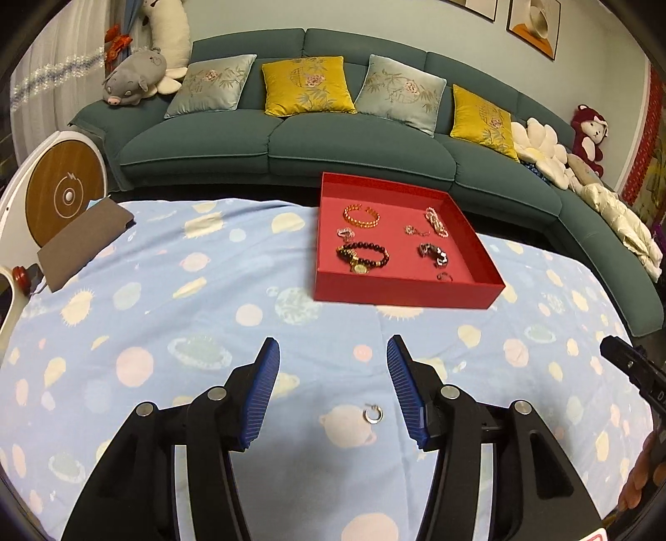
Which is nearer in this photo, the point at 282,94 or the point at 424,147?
the point at 424,147

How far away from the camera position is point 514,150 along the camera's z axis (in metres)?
1.000

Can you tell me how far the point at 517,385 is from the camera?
0.229m

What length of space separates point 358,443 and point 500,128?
4.925 ft

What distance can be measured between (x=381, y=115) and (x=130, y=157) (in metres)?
1.141

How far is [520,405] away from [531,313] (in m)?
0.348

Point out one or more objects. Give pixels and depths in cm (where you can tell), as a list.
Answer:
- gold bead bracelet (361, 216)
- dark bead bracelet (362, 254)
- blue planet-print cloth (166, 316): 23.8 cm
- pink chain (437, 222)
- brown pouch (83, 242)
- red tray (398, 291): 27.2 cm

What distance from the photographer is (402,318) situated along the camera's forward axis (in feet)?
0.926

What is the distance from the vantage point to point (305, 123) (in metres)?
0.850

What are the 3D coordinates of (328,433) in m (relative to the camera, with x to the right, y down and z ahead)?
(-0.005, 0.128, 0.189)

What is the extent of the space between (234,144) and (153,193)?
2.183ft

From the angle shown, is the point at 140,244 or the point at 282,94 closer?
the point at 140,244

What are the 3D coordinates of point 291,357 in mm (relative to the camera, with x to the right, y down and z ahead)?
(-40, 74, 236)

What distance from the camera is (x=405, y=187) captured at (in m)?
0.426

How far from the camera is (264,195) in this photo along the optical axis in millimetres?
1132

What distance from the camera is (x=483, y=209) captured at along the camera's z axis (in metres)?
0.951

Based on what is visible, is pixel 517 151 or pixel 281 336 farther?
pixel 517 151

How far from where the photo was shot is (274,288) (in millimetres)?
290
